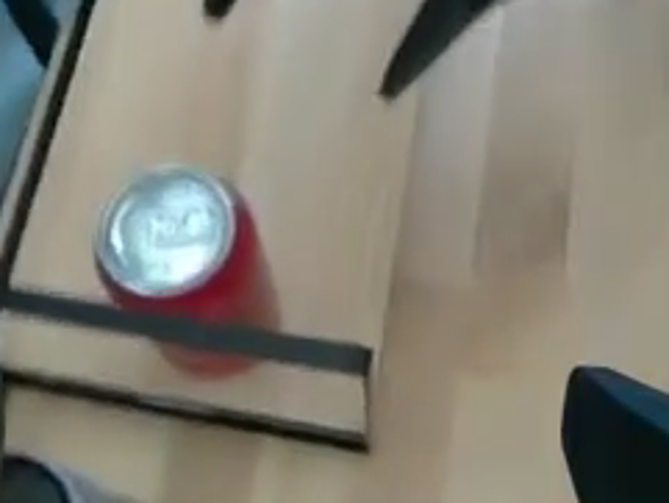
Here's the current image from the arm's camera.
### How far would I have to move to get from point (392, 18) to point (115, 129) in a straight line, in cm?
16.7cm

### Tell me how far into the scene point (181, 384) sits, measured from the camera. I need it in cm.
43.4cm

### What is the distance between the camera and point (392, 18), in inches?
20.2in

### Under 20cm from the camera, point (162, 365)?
No

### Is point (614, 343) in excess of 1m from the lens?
No

